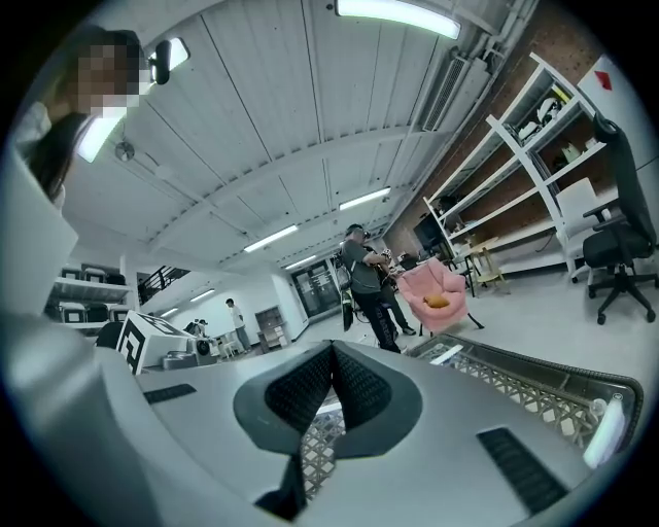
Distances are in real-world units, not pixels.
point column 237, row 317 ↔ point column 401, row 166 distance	5.82 m
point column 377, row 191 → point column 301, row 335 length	4.80 m
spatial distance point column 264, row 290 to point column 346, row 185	3.98 m
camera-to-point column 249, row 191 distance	2.23 m
